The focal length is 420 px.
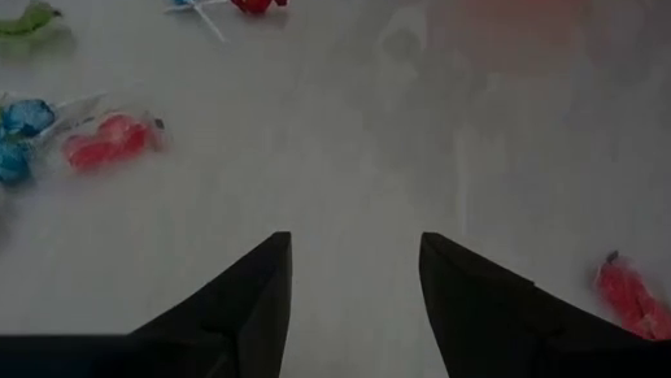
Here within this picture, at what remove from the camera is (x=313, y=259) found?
0.217 meters

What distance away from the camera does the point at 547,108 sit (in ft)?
0.931

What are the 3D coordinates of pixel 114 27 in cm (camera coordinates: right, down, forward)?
(-15.7, -11.4, 28.9)

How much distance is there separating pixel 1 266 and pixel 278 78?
0.607ft

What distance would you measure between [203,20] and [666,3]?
0.382 meters

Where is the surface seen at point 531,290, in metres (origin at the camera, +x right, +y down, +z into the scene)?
(0.035, 0.018, 0.075)

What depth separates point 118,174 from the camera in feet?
0.758

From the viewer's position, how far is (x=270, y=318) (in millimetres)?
79

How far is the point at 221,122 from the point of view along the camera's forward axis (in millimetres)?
256

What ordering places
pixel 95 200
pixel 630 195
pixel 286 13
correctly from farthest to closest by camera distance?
1. pixel 286 13
2. pixel 630 195
3. pixel 95 200

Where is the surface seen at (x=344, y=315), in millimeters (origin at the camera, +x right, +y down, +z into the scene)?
(4, 61, 204)

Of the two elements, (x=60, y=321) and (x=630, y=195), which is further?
(x=630, y=195)

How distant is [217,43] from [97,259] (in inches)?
6.46

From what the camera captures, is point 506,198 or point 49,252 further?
point 506,198

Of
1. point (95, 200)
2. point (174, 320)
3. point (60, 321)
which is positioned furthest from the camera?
point (95, 200)

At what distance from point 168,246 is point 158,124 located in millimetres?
77

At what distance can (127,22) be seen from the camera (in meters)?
0.293

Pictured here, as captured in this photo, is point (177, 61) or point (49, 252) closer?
point (49, 252)

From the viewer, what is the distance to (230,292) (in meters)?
0.071

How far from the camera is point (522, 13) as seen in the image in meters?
0.335

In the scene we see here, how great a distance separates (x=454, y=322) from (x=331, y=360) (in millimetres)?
121

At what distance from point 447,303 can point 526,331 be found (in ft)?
0.090

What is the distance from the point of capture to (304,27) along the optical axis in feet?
1.001
